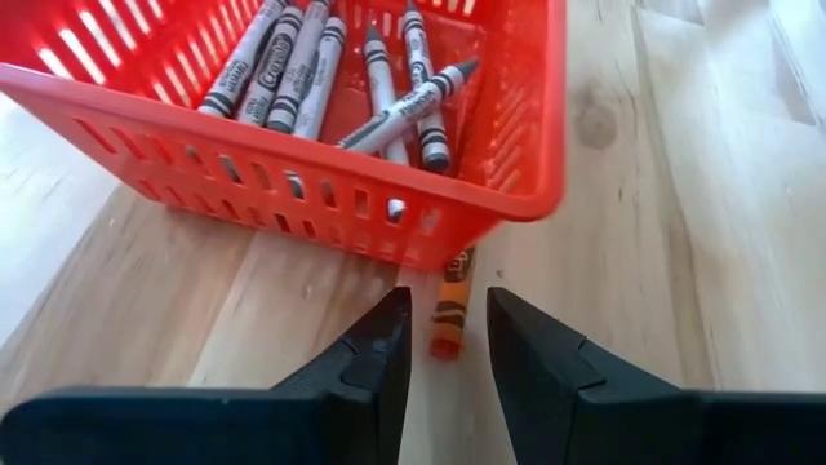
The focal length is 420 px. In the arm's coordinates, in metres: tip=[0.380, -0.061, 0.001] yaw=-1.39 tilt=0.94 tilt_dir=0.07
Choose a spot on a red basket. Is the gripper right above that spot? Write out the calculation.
Red basket: at (523, 142)
Going straight down, the gripper lands at: (454, 309)
Error right in the image ~ 0.007 m
Error up in the image ~ 0.023 m
Image right, in the arm's axes = (cos(yaw), sin(yaw)) = (cos(-1.39), sin(-1.39)) = (0.180, -0.984)
Image up, in the arm's axes = (-sin(yaw), cos(yaw)) = (0.984, 0.180)
Move = error right * image right + error up * image up = 0.007 * (0.180, -0.984) + 0.023 * (0.984, 0.180) = (0.024, -0.003) m
Target = tip + move = (0.380, -0.061) + (0.024, -0.003) = (0.404, -0.064) m
Length of the move = sqrt(0.024**2 + (-0.003)**2) = 0.024 m
Lined up (within 0.02 m)? 0.024 >= 0.02, so no
